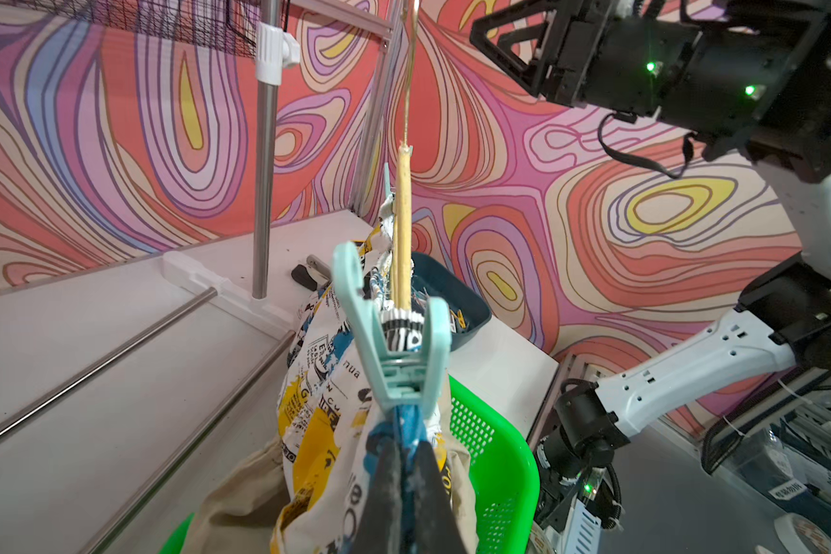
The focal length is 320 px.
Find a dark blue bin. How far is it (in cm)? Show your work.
Location: (443, 285)
Opposite edges: (422, 253), (473, 334)
Apparent size = sqrt((473 - 422)**2 + (334 - 253)**2) = 96 px
Actual size ~ 22.2 cm
Depth = focal length * actual size / apparent size = 320 * 22.2 / 96 = 74.0 cm
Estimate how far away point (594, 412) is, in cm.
43.9
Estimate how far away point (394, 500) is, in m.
0.071
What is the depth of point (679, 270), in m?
0.596
